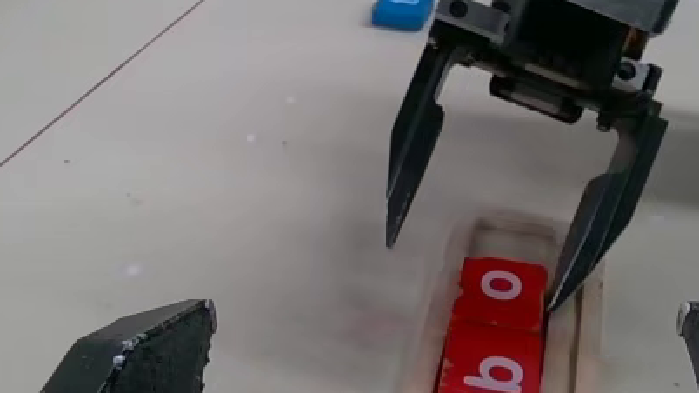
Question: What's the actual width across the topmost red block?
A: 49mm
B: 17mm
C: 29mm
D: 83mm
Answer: C

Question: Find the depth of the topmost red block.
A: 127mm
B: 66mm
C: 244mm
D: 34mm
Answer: C

